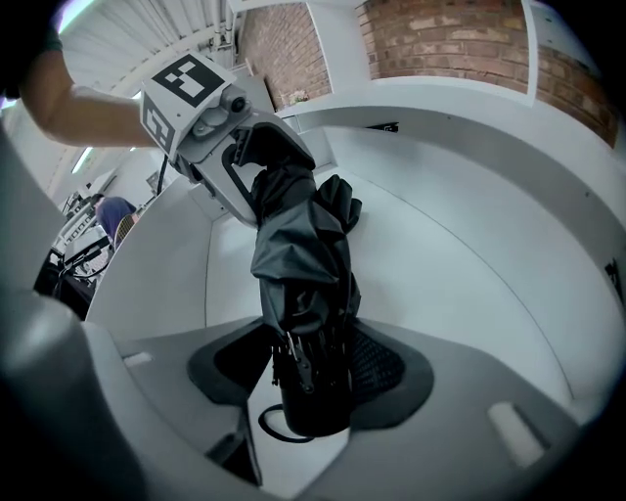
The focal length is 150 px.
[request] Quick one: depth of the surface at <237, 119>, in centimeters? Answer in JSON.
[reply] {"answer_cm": 13.0}
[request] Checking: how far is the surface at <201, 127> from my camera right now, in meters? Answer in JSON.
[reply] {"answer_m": 0.111}
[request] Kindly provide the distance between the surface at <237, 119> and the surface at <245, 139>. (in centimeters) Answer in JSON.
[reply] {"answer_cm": 2.6}
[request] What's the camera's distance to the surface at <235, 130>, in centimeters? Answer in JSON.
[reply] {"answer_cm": 13.4}
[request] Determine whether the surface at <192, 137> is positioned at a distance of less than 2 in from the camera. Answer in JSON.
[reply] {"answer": false}
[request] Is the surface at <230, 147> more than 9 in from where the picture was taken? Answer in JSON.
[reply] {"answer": false}
